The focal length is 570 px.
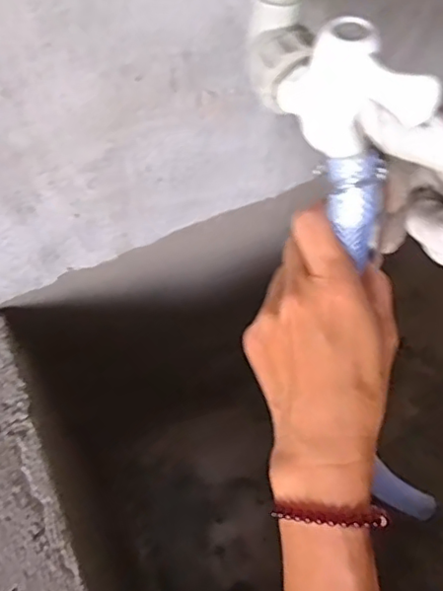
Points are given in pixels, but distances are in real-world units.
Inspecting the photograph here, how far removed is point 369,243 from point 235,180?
0.251 m

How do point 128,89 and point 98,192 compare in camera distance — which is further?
point 98,192

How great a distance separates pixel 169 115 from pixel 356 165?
19.9 centimetres

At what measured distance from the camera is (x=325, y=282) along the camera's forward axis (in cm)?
28.8

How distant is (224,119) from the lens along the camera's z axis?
0.452 m

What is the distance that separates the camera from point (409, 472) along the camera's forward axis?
30.48 inches

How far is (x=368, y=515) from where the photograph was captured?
0.267 m

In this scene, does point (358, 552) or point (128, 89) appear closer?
point (358, 552)

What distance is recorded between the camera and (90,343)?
2.322 ft

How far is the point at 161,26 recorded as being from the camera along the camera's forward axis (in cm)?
36.8

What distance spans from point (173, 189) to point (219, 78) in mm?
106

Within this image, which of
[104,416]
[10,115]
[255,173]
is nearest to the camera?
[10,115]

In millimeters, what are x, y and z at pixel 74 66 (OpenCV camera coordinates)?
(-94, -144, 360)

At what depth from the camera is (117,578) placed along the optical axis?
0.642 meters

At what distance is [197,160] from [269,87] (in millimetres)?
179

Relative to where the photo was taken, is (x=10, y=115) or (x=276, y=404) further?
(x=10, y=115)

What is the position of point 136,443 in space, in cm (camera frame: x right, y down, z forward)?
(-11.1, 19.2, 72.3)

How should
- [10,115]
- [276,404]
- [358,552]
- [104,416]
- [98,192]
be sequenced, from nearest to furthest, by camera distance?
[358,552] < [276,404] < [10,115] < [98,192] < [104,416]

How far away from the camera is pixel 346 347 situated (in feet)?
0.924

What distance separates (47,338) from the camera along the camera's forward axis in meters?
0.677

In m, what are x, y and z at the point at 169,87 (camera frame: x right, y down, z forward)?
(-0.038, -0.146, 0.407)

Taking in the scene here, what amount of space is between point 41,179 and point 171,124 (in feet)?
0.347

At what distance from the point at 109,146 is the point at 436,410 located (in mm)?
620
